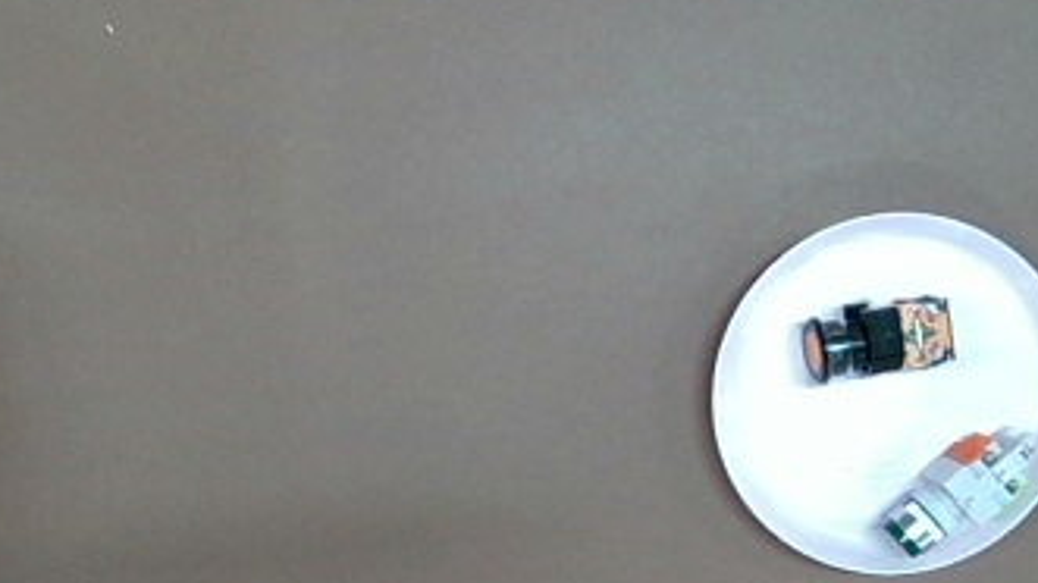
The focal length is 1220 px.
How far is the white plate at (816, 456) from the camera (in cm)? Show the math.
True span: about 18.4 cm
Edge pixels: (895, 214), (895, 572)
Apparent span = 572 - 214 = 358 px
Depth = focal length * true span / apparent span = 1220 * 18.4 / 358 = 62.7 cm
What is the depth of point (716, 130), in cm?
62.0
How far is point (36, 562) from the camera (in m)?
0.664
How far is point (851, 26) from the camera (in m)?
0.611
